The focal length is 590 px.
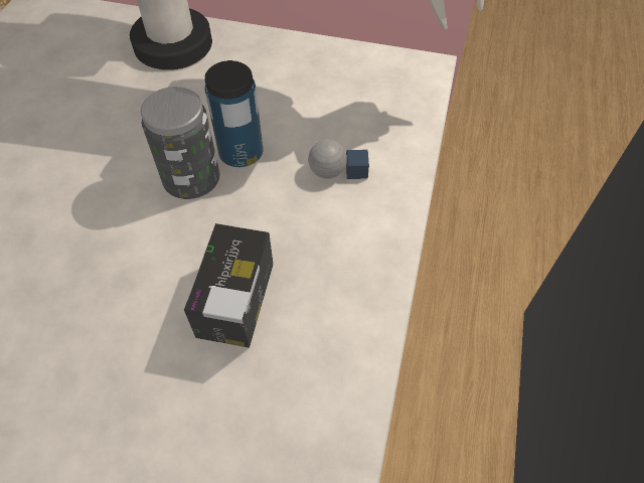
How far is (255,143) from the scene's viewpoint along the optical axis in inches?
33.54

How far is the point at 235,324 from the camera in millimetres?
670

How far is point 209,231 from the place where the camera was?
81.8 centimetres

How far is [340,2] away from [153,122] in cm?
50.8

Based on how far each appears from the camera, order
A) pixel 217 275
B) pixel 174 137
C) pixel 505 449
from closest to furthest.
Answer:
pixel 217 275, pixel 174 137, pixel 505 449

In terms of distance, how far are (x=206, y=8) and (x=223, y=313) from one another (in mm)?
744

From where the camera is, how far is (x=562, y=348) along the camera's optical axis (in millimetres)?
1251

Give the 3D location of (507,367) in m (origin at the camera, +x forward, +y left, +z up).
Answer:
(1.586, -0.502, -0.342)

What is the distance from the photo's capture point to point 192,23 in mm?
1022

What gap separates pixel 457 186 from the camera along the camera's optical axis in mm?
1939

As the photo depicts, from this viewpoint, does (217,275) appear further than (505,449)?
No

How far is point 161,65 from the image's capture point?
0.99 m

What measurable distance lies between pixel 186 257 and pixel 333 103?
36.1 cm

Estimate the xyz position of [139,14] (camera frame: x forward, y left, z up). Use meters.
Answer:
(1.094, 0.340, 0.423)

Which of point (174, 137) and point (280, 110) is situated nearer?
point (174, 137)

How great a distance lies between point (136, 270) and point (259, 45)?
1.592 feet

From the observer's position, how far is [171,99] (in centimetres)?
75.9

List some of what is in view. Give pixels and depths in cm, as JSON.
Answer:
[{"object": "jar", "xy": [234, 113], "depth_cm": 78.6}, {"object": "box", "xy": [230, 286], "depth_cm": 68.1}, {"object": "cube", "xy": [357, 164], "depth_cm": 84.5}]
